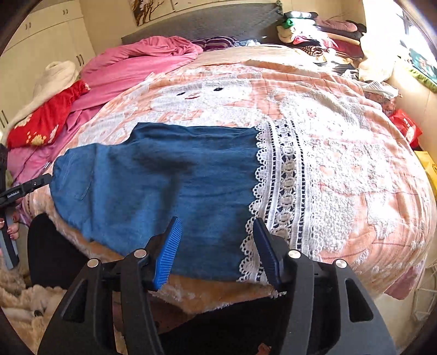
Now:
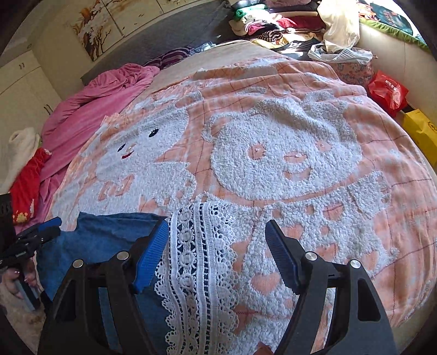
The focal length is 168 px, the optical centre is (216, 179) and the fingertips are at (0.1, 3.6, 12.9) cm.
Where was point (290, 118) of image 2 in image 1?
[331, 104]
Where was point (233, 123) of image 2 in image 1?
[292, 97]
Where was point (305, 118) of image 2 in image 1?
[340, 107]
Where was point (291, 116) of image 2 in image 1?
[332, 103]
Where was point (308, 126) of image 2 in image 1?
[341, 111]
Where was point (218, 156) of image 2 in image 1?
[285, 109]
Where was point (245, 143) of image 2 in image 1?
[303, 108]
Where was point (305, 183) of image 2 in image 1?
[340, 136]
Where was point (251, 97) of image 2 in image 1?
[303, 87]
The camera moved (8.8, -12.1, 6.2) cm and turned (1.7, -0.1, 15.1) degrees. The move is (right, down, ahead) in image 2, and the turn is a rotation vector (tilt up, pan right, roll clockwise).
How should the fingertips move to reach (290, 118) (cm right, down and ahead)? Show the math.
Same point in image 1: (331, 104)
Lens distortion: too large to triangulate
Depth ≈ 20.9 cm
Right of the camera ≈ 10.4 cm
Down from the camera ≈ -8.6 cm
Offset = (right, down, depth) - fingertips = (10.4, -8.6, 20.9) - (0.1, 3.6, 12.9) = (10.3, -12.2, 8.0) cm
Between the fingers? no
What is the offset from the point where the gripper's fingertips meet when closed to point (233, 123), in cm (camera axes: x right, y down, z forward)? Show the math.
Same point in image 1: (292, 97)
Lens distortion: too large to triangulate
Depth ≈ 25.6 cm
Right of the camera ≈ 2.6 cm
Down from the camera ≈ -9.0 cm
Offset = (right, down, depth) - fingertips = (2.6, -9.0, 25.6) - (0.1, 3.6, 12.9) = (2.5, -12.6, 12.7) cm
Between the fingers? no
